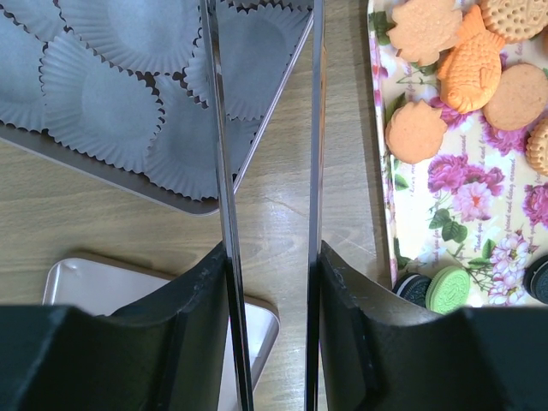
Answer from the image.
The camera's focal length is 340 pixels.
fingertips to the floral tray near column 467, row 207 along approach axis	3.3 in
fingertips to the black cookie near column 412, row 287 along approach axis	1.3 in
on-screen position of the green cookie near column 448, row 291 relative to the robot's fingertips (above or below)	below
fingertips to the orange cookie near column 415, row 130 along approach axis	3.9 in
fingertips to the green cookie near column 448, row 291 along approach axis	1.4 in
